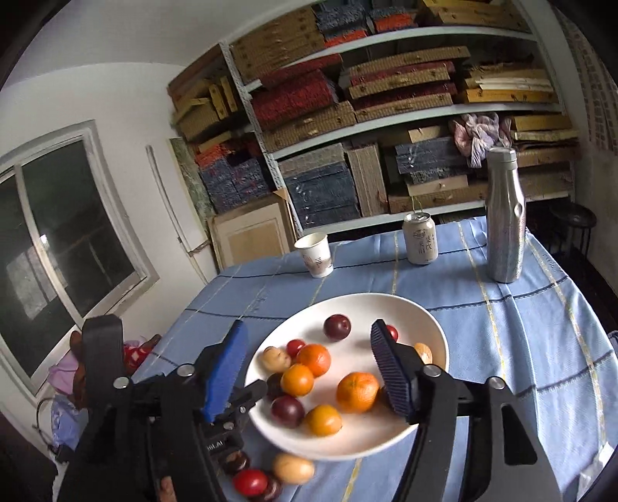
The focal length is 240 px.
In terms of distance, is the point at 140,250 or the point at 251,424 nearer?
the point at 251,424

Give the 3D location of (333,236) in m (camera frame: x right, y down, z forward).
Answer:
(0.141, -0.165, 1.480)

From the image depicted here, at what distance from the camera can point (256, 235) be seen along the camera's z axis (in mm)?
1458

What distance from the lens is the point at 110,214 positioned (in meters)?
1.030

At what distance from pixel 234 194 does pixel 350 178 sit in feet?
2.682

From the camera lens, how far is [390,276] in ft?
1.448

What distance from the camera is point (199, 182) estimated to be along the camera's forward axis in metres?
1.574

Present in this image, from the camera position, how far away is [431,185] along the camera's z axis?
3.604 ft

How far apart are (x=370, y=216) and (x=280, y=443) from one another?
4.220 ft

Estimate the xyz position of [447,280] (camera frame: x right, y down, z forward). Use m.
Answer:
(0.237, 0.031, 0.366)

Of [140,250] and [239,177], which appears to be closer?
[140,250]

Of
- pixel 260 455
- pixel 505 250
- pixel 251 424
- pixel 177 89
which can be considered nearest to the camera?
pixel 260 455

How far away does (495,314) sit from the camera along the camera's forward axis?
26.0 cm

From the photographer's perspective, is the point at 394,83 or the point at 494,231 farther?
the point at 394,83

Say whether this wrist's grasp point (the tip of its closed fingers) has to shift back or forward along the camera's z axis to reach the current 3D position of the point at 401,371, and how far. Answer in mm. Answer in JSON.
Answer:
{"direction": "back", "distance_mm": 52}

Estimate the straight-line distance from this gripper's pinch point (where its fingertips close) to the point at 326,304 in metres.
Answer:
0.255

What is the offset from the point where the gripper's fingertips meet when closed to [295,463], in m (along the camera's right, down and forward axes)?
(-0.016, 0.158, 0.041)

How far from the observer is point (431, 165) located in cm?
105.9

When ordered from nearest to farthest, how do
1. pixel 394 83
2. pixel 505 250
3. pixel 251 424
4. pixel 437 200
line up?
pixel 251 424
pixel 505 250
pixel 394 83
pixel 437 200

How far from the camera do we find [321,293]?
18.77 inches

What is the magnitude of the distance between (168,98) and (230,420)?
2.122 m

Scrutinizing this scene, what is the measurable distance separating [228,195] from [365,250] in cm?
133.9

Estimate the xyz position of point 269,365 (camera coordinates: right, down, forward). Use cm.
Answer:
(-5.4, 13.6, 29.2)

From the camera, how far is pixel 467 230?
1.486 feet

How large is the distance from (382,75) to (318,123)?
446mm

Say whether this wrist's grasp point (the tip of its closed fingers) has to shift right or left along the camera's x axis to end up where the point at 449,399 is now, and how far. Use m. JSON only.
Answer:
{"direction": "right", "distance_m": 0.042}

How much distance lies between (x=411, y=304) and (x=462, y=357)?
105mm
